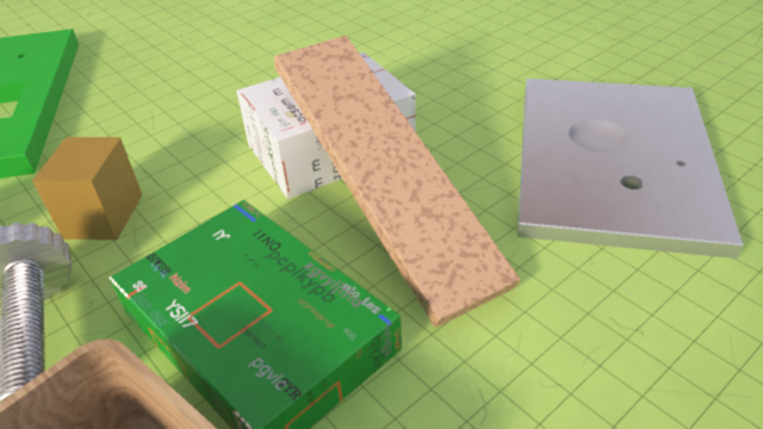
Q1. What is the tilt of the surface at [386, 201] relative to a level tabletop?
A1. 18 deg

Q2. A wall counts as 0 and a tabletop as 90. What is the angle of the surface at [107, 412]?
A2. 0 deg

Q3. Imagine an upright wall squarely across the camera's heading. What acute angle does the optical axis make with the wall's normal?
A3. 41 deg

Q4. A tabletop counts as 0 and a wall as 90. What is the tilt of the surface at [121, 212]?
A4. 90 deg

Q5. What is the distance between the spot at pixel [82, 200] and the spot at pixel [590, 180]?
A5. 253 mm

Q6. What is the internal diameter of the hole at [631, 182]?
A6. 11 mm

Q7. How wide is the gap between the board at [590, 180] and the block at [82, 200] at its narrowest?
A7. 201 mm

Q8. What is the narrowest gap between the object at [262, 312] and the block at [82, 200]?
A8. 47 mm

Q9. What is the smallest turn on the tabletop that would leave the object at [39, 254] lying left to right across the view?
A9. 67 deg

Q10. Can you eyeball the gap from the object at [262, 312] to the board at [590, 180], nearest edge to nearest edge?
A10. 88 mm

